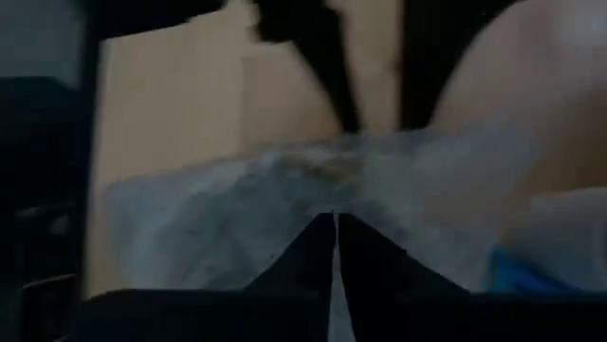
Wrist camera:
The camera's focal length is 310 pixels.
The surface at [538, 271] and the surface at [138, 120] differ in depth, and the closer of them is the surface at [538, 271].
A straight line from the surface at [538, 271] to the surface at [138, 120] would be 31 cm long.
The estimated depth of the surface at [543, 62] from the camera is 26 cm.
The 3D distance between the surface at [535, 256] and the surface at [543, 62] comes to 17 cm.
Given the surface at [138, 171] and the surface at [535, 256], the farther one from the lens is the surface at [138, 171].
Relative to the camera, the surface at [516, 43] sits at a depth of 26 cm.
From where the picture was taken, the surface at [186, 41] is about 27 cm away.
